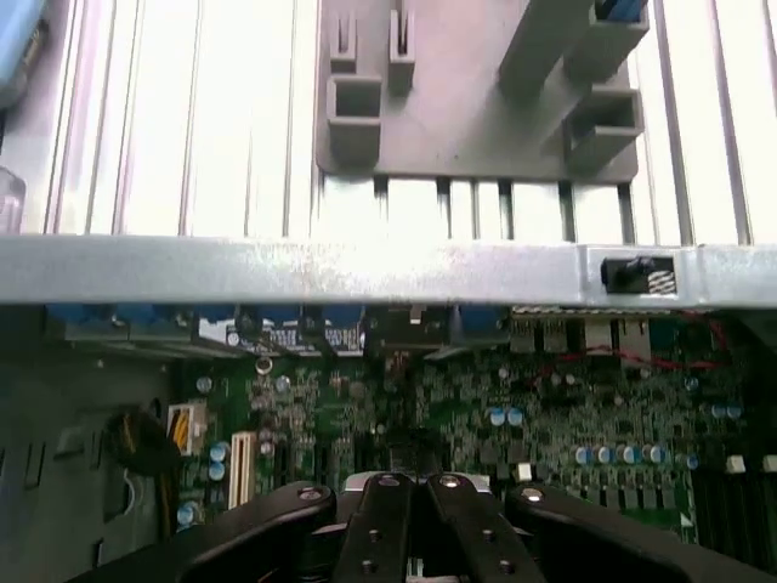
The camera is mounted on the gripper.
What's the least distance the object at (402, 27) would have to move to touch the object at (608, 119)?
98mm

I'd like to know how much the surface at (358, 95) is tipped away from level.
66 deg

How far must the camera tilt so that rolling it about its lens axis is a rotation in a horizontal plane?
12 deg

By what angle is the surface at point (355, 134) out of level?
85 deg

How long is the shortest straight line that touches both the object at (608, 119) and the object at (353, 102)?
115mm

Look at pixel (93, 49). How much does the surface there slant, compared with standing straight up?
90 deg

